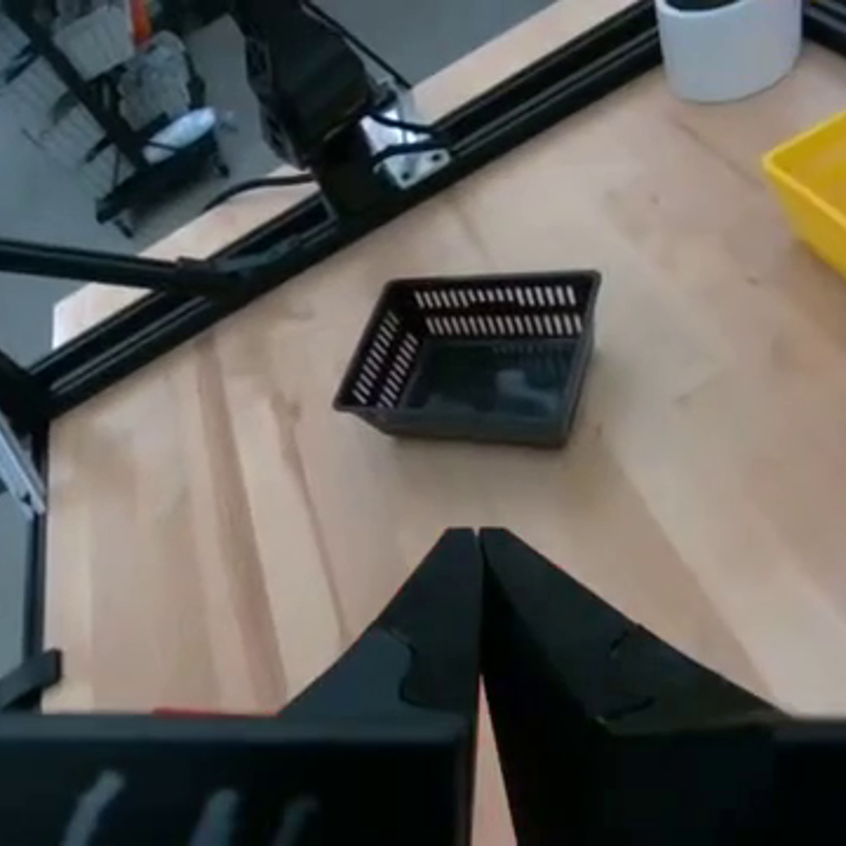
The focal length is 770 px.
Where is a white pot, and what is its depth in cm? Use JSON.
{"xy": [734, 43], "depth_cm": 53.9}
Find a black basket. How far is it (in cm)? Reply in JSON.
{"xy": [473, 353], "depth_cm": 53.5}
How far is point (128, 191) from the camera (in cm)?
263.6
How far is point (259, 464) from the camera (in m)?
0.563
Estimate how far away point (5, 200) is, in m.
3.215
